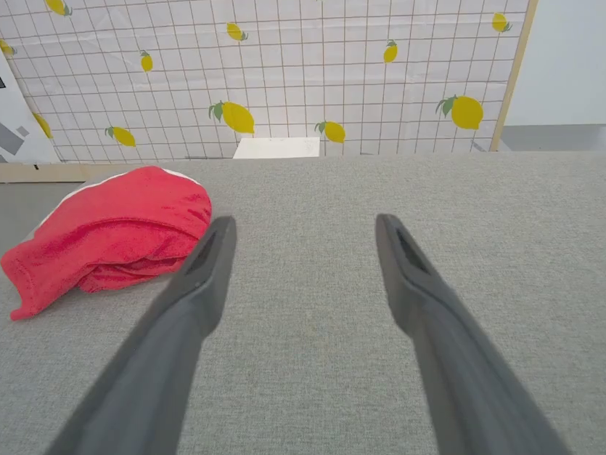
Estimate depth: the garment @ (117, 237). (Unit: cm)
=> Seen from the camera, the garment @ (117, 237) lies at a depth of 27 centimeters.
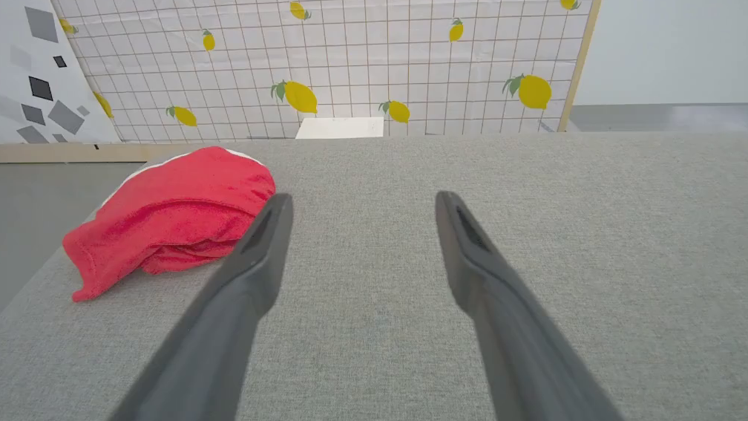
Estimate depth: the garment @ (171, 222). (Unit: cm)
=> Seen from the camera, the garment @ (171, 222) lies at a depth of 27 centimeters.
